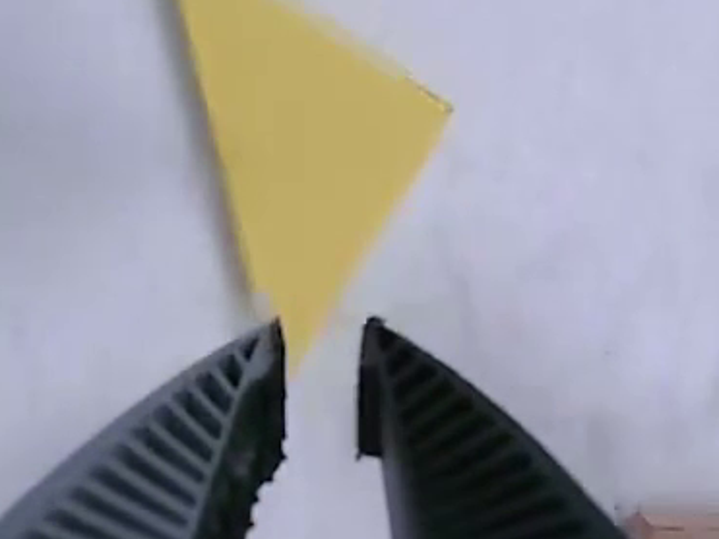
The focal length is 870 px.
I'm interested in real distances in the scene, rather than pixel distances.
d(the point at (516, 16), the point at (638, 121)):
3.5 centimetres
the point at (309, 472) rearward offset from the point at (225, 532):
10.4 centimetres
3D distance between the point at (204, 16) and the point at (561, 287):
9.7 centimetres
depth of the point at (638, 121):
18.6 centimetres
